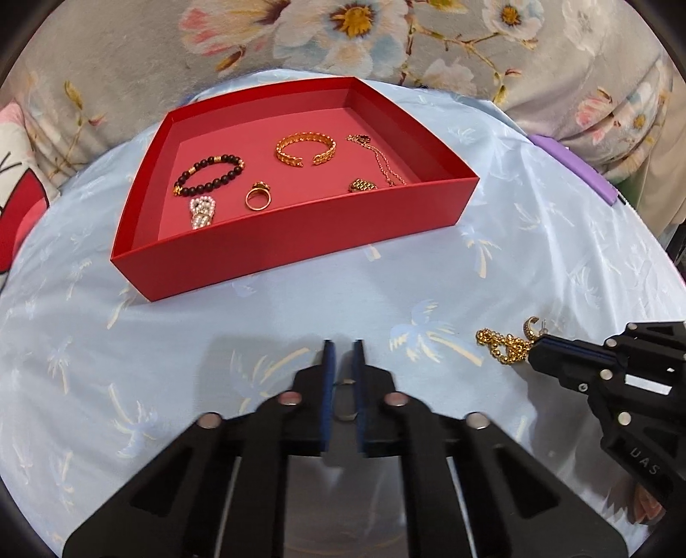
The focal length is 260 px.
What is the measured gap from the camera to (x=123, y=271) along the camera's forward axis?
4.35 inches

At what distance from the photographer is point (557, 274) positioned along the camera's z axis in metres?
0.17

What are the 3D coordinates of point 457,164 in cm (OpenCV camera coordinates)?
(8.6, -8.6, 17.3)

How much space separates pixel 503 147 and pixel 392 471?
0.43m

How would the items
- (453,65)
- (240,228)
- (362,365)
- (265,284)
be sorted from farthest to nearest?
(453,65), (265,284), (240,228), (362,365)

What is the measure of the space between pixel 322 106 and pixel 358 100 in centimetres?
4.9

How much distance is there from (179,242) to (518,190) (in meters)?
0.32

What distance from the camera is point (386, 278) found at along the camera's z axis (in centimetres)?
16.1

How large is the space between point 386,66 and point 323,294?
43.2cm

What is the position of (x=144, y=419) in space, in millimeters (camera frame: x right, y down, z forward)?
(-105, 74, 94)

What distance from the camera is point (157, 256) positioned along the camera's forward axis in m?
0.12

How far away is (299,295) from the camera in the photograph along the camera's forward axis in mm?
150

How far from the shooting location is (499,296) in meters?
0.15

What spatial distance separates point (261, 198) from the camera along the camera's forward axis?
0.650ft

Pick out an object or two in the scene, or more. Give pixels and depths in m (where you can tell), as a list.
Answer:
- black bead bracelet (210, 176)
- gold cuff (305, 148): 0.242 m
- gold ring (258, 199)
- floral blanket (343, 34)
- red tray (299, 227): 0.140 m
- silver ring (343, 399)

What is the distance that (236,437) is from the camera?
0.210ft

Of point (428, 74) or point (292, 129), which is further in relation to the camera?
point (428, 74)

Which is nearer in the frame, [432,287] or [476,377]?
[476,377]
